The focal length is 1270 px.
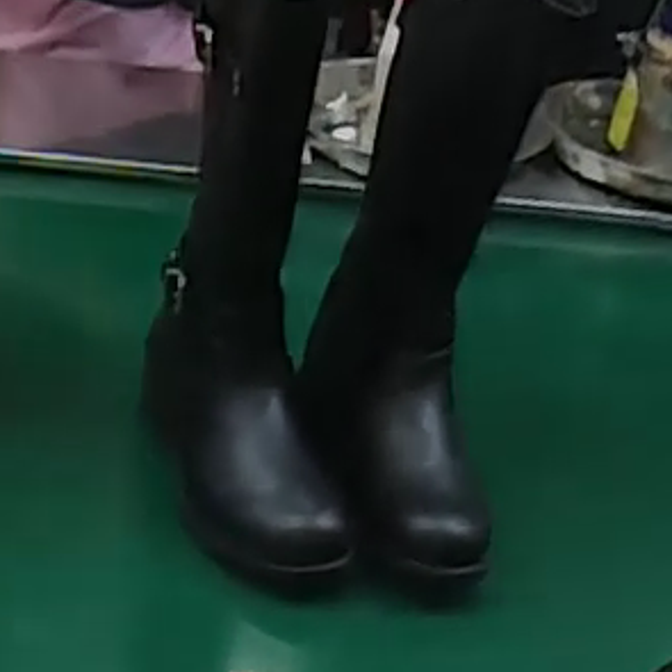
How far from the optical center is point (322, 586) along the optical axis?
0.71m

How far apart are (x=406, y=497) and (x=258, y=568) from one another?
0.322ft

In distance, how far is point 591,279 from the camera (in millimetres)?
1253

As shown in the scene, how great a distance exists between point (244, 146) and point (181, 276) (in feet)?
0.39

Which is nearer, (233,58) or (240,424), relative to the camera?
(233,58)

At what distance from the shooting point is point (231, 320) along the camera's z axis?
2.389 ft

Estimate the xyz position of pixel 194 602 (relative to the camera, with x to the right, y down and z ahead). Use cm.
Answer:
(-7.8, 14.8, 69.2)

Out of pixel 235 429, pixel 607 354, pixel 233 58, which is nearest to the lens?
pixel 233 58

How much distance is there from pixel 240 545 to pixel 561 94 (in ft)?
2.47

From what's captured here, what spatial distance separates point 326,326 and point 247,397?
0.11m

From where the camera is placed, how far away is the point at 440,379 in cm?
76.6

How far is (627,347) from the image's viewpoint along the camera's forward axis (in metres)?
1.27

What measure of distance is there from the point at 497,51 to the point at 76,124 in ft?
2.96

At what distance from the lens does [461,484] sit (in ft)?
2.43

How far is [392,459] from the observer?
75.3 centimetres

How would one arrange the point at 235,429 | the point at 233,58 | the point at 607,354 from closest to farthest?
the point at 233,58 → the point at 235,429 → the point at 607,354

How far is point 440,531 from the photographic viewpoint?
2.375ft

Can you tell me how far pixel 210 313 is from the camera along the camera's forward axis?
0.73 metres

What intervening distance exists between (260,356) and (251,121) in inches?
5.67

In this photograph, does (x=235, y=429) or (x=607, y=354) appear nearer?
(x=235, y=429)

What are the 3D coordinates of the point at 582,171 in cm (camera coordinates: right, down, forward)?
(22.5, -14.9, 122.2)

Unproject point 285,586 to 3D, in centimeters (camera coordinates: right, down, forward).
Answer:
(-2.8, 14.1, 70.4)
